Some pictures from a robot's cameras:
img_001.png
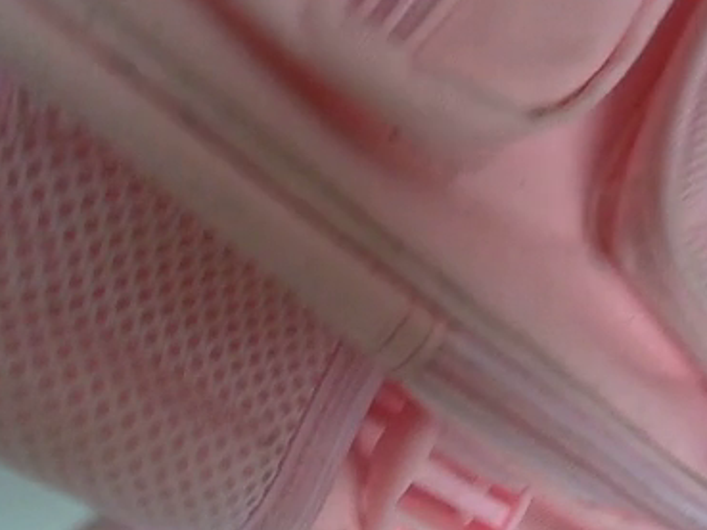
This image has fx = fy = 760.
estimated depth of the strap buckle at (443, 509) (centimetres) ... 13.7
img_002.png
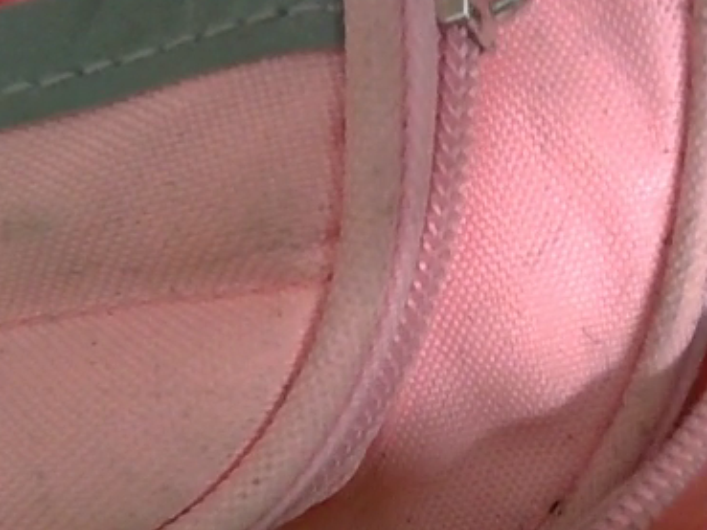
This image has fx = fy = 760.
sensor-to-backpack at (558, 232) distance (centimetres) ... 7.5
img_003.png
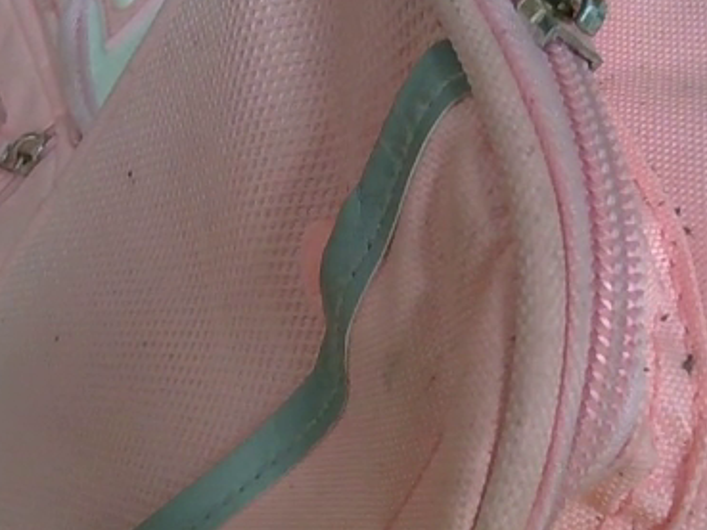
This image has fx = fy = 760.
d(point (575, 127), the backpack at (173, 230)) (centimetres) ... 8.1
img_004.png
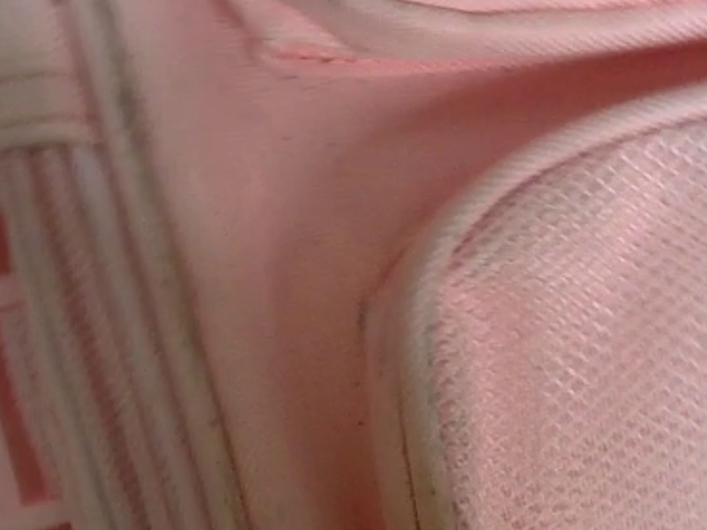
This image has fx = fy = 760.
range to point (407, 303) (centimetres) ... 9.3
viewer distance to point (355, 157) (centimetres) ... 10.8
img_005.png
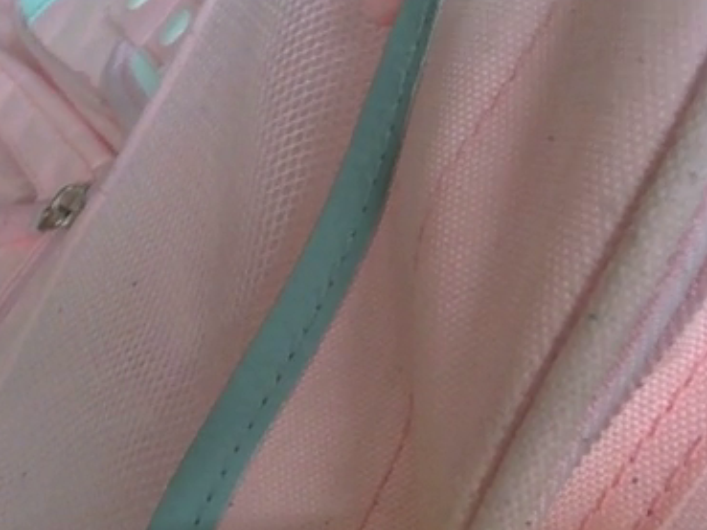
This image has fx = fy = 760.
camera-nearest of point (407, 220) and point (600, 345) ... point (600, 345)
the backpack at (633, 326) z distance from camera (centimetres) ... 7.5
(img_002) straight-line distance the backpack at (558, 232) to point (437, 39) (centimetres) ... 2.2
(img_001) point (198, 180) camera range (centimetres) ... 10.4
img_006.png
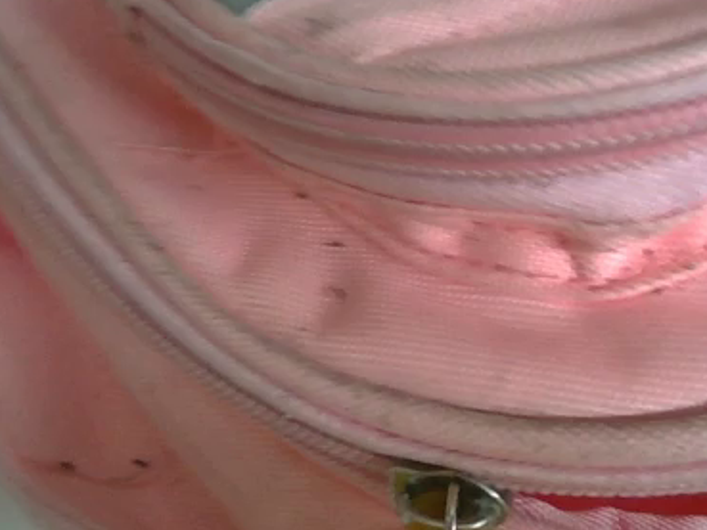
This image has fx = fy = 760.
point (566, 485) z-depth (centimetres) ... 8.3
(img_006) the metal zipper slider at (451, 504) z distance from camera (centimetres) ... 8.3
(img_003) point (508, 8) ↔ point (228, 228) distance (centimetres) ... 6.2
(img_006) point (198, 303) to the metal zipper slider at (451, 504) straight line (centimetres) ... 3.9
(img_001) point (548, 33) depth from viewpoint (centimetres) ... 11.6
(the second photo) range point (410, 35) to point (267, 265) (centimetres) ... 2.5
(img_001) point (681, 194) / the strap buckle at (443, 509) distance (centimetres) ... 7.1
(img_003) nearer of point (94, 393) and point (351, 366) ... point (351, 366)
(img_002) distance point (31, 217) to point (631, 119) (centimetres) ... 6.1
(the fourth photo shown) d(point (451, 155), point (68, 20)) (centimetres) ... 5.2
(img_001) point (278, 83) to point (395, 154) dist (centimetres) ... 2.2
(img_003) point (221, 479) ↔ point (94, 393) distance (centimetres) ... 4.0
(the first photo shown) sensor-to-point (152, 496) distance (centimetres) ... 11.7
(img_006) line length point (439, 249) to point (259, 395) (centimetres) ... 2.8
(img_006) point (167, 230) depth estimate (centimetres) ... 10.0
